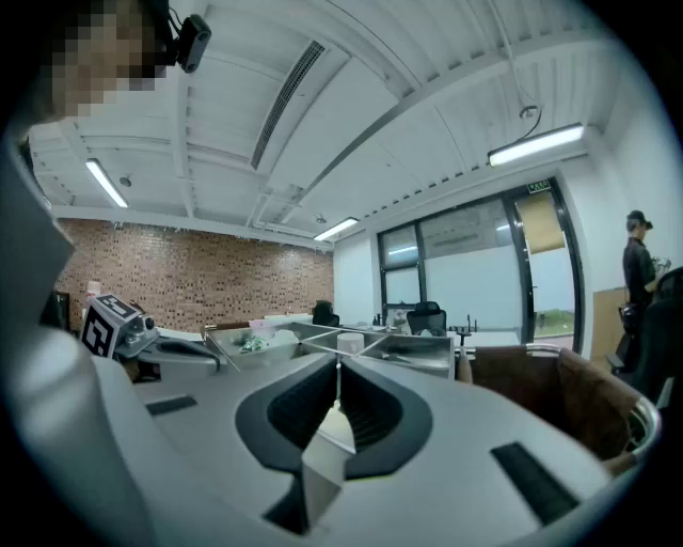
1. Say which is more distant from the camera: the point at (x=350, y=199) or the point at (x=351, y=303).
I'd go with the point at (x=351, y=303).
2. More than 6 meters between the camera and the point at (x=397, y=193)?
Nope
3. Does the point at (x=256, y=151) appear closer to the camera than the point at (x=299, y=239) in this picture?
Yep
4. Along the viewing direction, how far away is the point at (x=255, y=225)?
It's roughly 2.95 meters from the lens.
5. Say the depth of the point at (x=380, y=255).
About 3.41 meters from the camera.
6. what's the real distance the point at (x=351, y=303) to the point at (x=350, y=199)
Just about 2.20 meters.
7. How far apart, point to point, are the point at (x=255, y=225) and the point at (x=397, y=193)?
Estimated: 2.75 meters.
